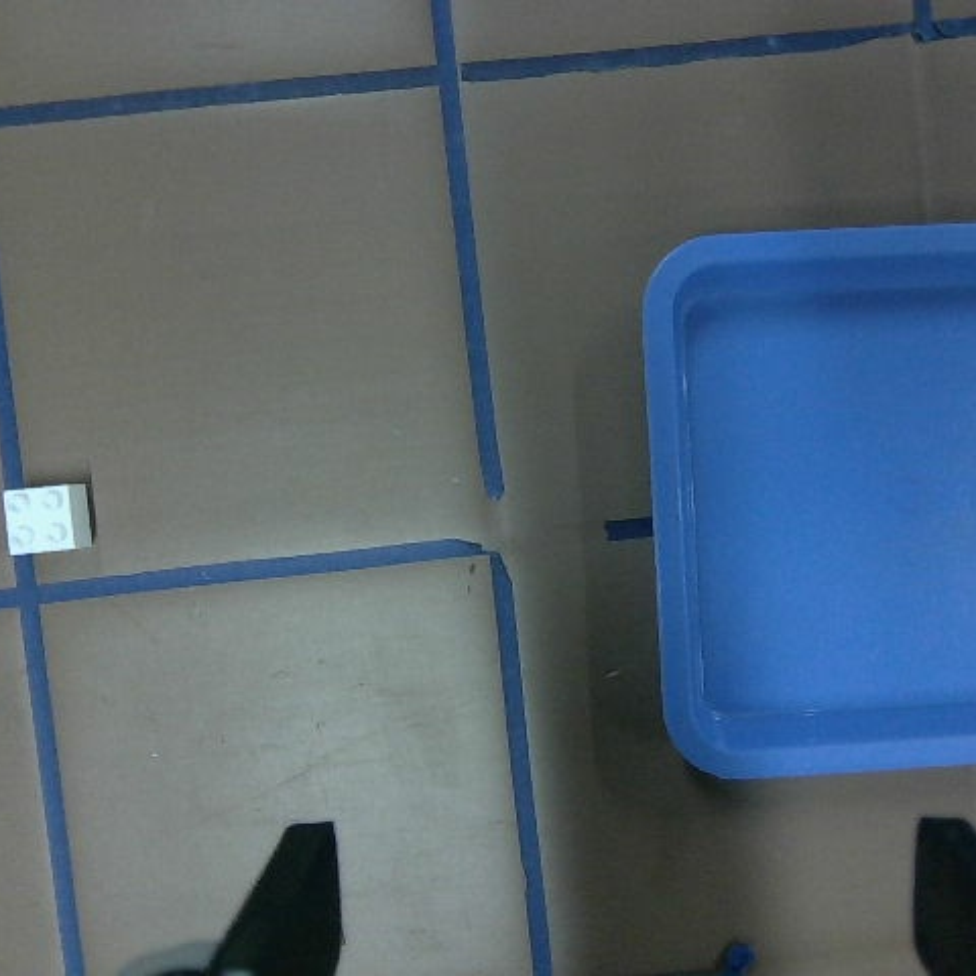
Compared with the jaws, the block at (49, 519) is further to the left in the image.
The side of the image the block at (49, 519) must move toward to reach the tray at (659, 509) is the right.
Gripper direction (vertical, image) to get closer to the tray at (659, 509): up.
